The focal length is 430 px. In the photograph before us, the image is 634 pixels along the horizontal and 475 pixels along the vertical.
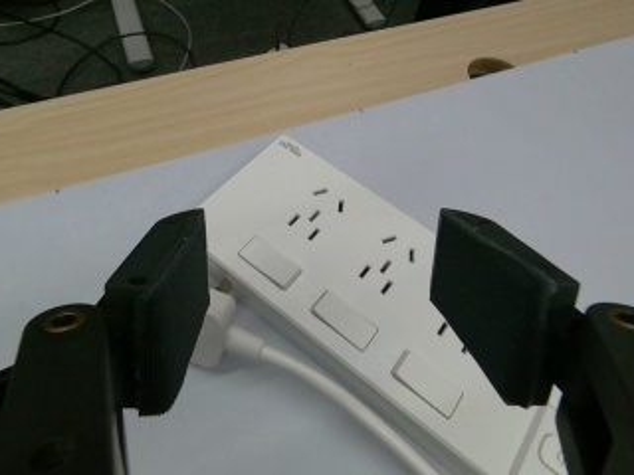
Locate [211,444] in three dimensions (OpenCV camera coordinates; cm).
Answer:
(-4.6, 9.0, 18.4)

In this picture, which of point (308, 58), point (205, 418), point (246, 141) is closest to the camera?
point (205, 418)

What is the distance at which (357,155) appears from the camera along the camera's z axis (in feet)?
0.906

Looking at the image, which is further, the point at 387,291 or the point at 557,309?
the point at 387,291

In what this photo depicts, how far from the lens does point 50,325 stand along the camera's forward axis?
0.223 feet

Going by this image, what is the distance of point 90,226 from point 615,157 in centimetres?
33.9

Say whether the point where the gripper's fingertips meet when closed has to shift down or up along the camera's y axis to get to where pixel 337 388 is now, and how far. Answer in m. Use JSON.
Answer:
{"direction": "down", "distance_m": 0.057}

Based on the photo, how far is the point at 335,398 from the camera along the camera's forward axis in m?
0.182

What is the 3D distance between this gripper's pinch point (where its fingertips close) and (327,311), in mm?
85

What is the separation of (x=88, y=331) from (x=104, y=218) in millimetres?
186

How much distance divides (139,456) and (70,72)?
125.3cm

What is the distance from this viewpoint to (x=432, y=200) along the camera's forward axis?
0.871 ft

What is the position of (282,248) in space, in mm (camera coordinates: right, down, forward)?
(-17, 5, 209)

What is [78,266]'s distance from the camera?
0.709 ft

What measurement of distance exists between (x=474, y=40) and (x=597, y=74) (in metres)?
0.101

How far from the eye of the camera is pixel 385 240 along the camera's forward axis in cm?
21.9

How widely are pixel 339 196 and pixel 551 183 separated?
150 millimetres

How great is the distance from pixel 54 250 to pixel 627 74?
1.400ft

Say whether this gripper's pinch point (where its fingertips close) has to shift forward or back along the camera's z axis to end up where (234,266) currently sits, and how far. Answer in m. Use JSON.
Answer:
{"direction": "forward", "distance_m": 0.087}

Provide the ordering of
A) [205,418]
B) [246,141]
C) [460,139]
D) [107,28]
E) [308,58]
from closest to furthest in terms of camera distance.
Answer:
1. [205,418]
2. [246,141]
3. [460,139]
4. [308,58]
5. [107,28]

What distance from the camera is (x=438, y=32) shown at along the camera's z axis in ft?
1.270

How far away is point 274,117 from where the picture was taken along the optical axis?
1.024 feet

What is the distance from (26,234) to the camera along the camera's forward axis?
0.725 ft

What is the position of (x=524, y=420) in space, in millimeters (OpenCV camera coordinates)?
(85, 76, 181)

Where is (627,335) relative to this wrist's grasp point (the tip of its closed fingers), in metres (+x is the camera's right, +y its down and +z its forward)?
(0.045, 0.008, -0.044)

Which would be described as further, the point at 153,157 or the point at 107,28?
the point at 107,28

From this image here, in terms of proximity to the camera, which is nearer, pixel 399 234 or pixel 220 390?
pixel 220 390
